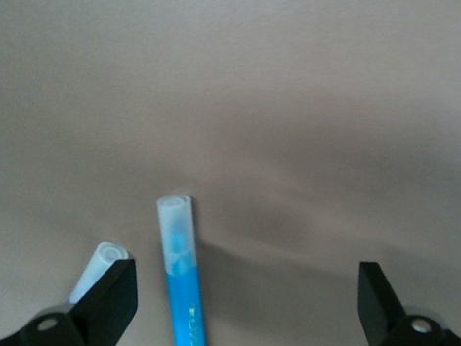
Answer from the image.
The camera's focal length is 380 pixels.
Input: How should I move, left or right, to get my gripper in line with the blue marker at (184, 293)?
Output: left
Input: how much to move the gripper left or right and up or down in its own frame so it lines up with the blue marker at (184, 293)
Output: left by 3.5 centimeters, then down by 2.3 centimeters
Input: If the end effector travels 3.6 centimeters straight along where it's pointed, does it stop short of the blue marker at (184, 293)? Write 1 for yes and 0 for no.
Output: 0
